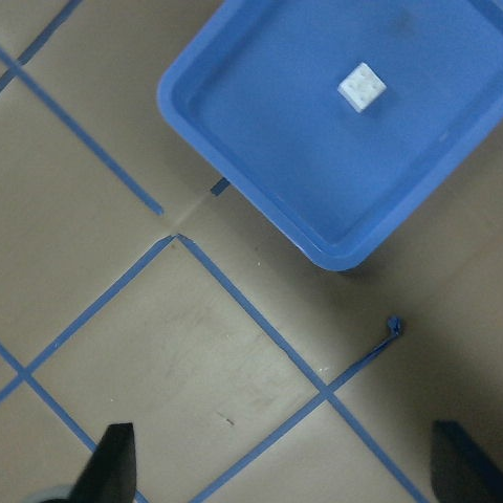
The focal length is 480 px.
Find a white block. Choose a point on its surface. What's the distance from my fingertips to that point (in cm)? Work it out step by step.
Where the fingertips would meet: pixel (285, 427), depth ≈ 16.0 cm
White block: pixel (363, 86), depth ≈ 45.6 cm
Ahead = object depth - fingertip depth = 45.6 - 16.0 = 29.6 cm
Right of the fingertips ≈ 9.5 cm
Down from the fingertips ≈ -21.3 cm
Distance = sqrt(ahead^2 + right^2 + down^2) = sqrt(29.6^2 + 9.5^2 + (-21.3)^2) = 37.7 cm
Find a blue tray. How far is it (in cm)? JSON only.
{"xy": [336, 175], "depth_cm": 47.3}
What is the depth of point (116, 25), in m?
0.491
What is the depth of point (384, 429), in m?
0.497
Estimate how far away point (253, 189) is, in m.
0.423
